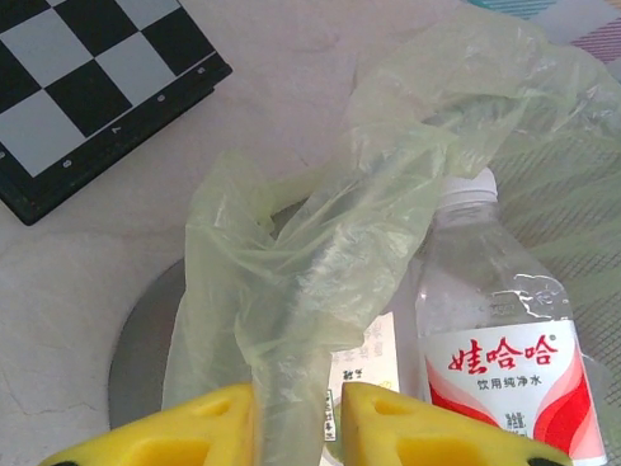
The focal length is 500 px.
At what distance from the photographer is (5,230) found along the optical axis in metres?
0.322

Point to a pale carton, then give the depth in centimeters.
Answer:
(371, 371), 17.5 centimeters

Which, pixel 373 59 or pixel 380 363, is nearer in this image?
pixel 380 363

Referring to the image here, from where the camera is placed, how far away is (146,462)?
7.0 centimetres

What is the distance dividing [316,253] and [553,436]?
0.398 ft

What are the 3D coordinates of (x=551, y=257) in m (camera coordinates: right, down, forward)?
(0.127, 0.013, 0.264)

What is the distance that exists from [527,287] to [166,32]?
297mm

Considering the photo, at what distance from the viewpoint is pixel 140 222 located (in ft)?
1.207

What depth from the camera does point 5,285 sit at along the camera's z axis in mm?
318

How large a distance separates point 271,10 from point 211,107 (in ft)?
0.386

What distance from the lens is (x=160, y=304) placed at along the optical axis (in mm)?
368

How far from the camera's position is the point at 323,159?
1.510 feet

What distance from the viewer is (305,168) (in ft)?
1.472

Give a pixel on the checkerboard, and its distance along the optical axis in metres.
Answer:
(38, 41), 0.307 metres

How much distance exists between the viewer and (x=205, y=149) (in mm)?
401

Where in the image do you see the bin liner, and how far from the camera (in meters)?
(318,282), 0.103 meters

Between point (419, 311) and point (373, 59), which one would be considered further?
point (373, 59)

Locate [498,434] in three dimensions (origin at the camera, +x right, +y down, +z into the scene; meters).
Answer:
(0.026, 0.028, 0.070)

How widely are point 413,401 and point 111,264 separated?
31.6 cm

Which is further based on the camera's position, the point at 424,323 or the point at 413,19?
the point at 413,19

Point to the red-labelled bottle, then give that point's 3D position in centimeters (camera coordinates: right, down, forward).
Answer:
[508,346], at (7.0, 4.0, 17.9)
